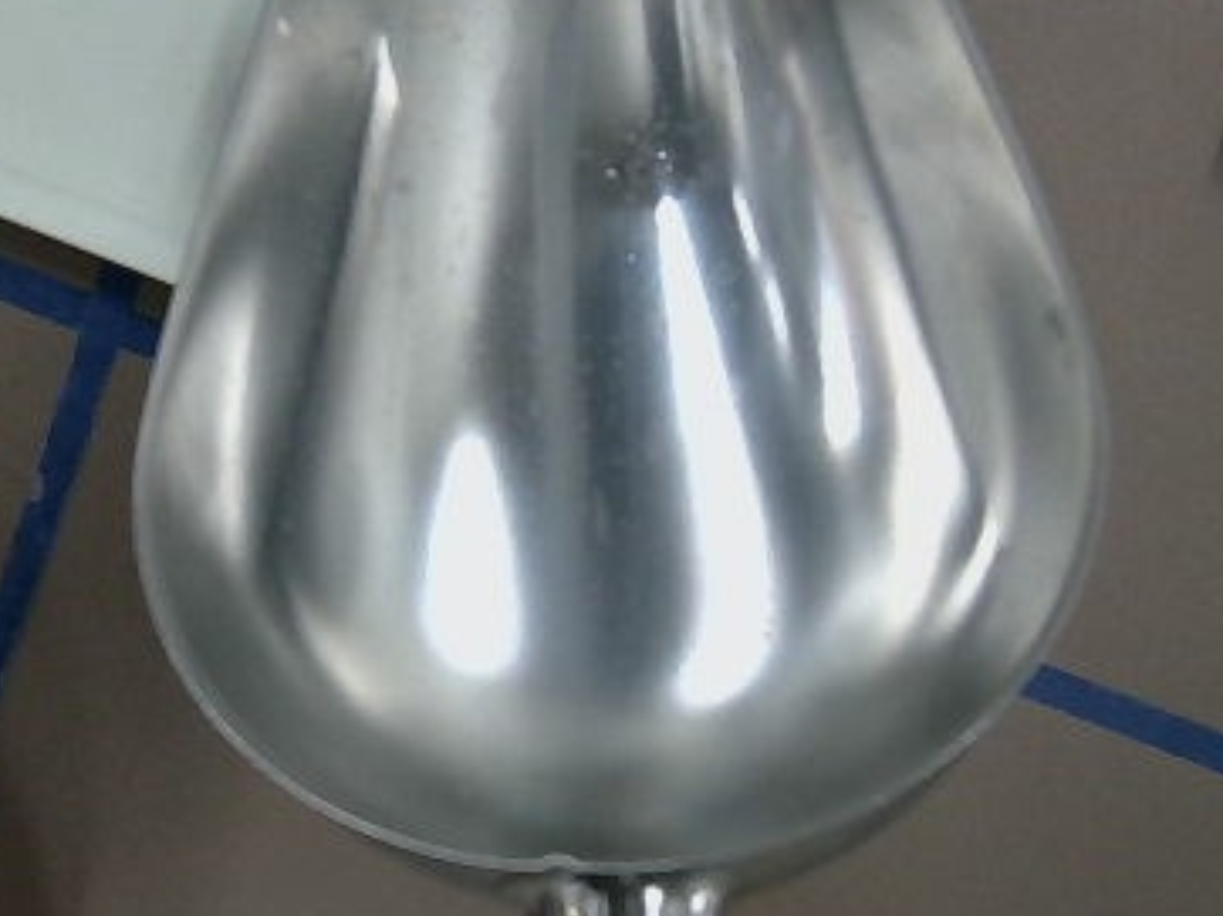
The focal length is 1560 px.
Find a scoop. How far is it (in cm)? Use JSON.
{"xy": [619, 447], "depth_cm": 15.5}
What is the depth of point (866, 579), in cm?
15.3
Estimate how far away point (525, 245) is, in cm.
16.5
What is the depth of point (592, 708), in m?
0.148
